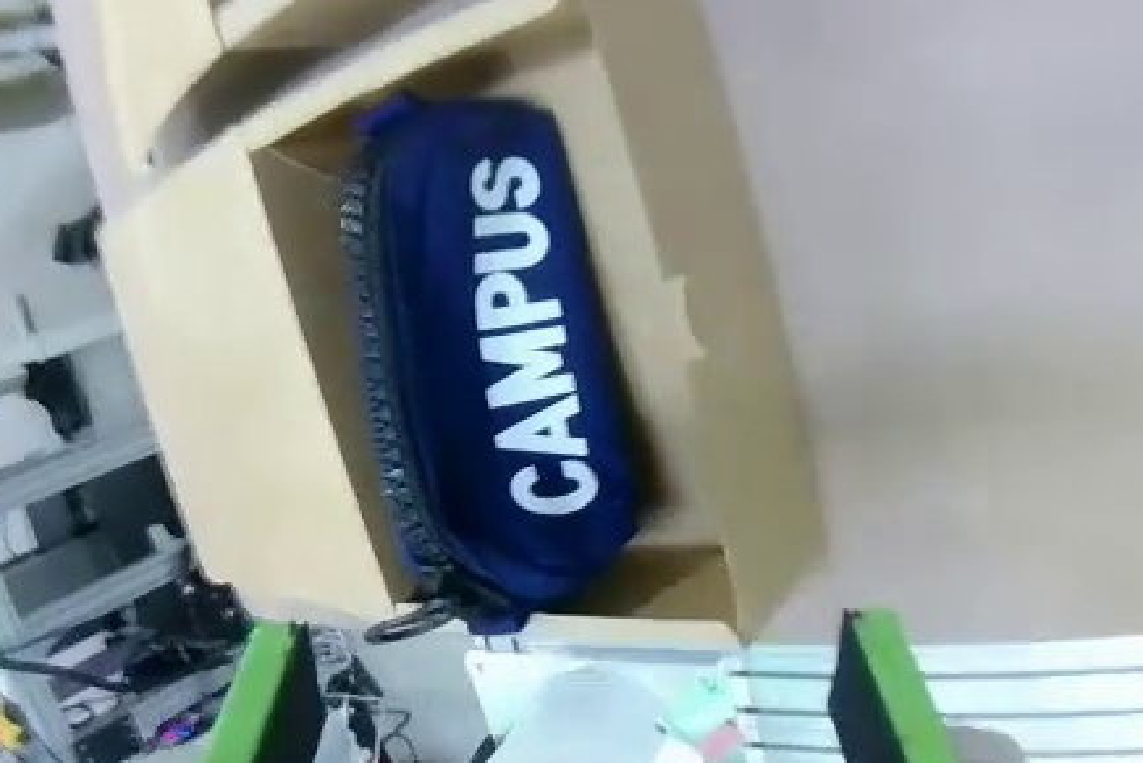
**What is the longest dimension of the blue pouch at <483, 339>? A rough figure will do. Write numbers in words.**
two hundred thirteen millimetres

